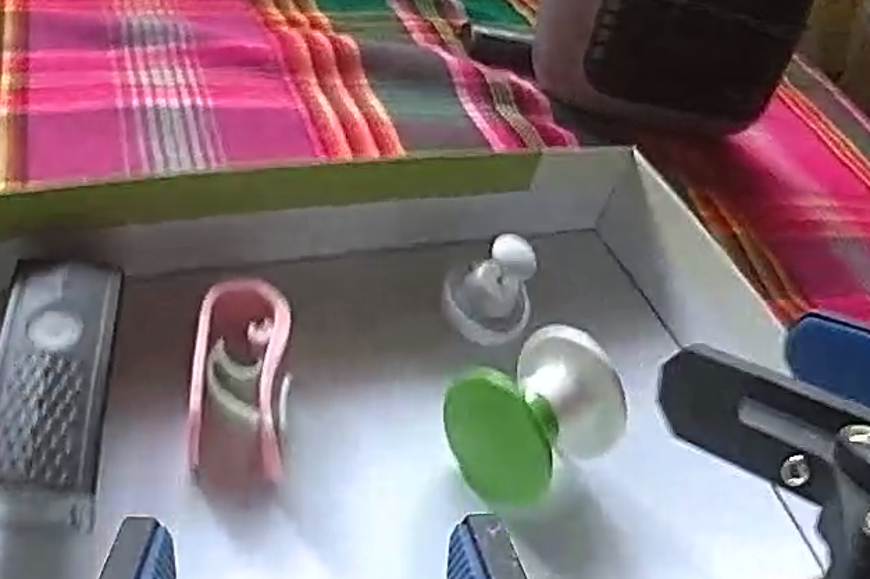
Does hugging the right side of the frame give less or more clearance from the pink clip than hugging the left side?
more

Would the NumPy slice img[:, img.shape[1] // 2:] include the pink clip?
no

